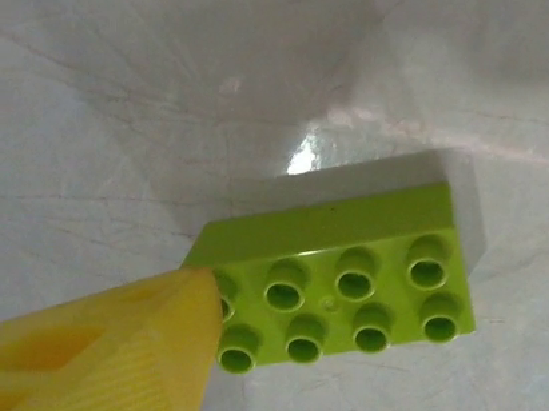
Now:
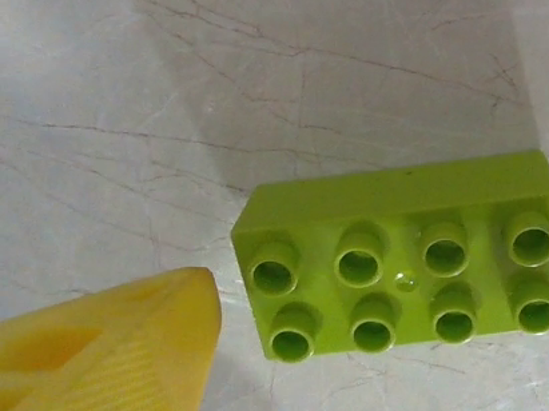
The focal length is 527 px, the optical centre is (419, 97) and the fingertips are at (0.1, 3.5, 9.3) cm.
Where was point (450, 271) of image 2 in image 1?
[360, 296]
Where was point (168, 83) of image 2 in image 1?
[115, 155]
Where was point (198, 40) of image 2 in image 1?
[133, 119]
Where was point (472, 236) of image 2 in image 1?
[380, 265]
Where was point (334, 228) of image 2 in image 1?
[261, 266]
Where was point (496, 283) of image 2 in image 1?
[405, 302]
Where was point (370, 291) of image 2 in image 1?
[299, 313]
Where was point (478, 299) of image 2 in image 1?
[392, 315]
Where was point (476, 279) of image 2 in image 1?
[388, 299]
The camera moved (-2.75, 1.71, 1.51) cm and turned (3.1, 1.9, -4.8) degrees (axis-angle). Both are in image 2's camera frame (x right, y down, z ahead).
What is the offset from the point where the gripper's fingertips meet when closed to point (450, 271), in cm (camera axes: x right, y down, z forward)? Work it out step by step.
Match in image 1: (360, 296)
Lens distortion: small
With the camera's turn undone = (360, 296) rotated by (-3.1, -1.9, 4.8) degrees = (323, 324)
Parallax in x = 323 − 450 = -127 px
Pixels from centre = 323 − 419 = -96 px
Depth = (focal length × move right − pixels from centre × move ahead) ÷ parallax = (527 × (-2.75) − (-96) × 1.51) ÷ (-127) = (-1449.25 − (-144.96)) ÷ (-127) = -1304.29 ÷ (-127) = 10.3 cm
Right of the camera = (x − centre x) × depth ÷ focal length = (450 − 419) × 10.3 ÷ 527 = 0.6 cm
Down from the camera = (y − centre y) × depth ÷ focal length = (271 − 97) × 10.3 ÷ 527 = 3.4 cm
Offset = (right, down, depth) − fingertips = (0.6, 3.4, 10.3) − (0.1, 3.5, 9.3) = (0.5, -0.1, 1.0) cm
Would the fingertips close on that exact spot? maybe
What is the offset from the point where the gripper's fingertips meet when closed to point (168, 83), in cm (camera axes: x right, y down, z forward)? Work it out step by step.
Match in image 1: (115, 155)
Lens distortion: small
With the camera's turn undone = (115, 155) rotated by (-3.1, -1.9, 4.8) degrees = (84, 158)
Parallax in x = 84 − 168 = -84 px
Pixels from centre = 84 − 419 = -335 px
Depth = (focal length × move right − pixels from centre × move ahead) ÷ parallax = (527 × (-2.75) − (-335) × 1.51) ÷ (-84) = (-1449.25 − (-505.85)) ÷ (-84) = -943.4 ÷ (-84) = 11.2 cm
Right of the camera = (x − centre x) × depth ÷ focal length = (168 − 419) × 11.2 ÷ 527 = -5.3 cm
Down from the camera = (y − centre y) × depth ÷ focal length = (83 − 97) × 11.2 ÷ 527 = -0.3 cm
Offset = (right, down, depth) − fingertips = (-5.3, -0.3, 11.2) − (0.1, 3.5, 9.3) = (-5.4, -3.8, 1.9) cm
Would the fingertips close on that exact spot? no
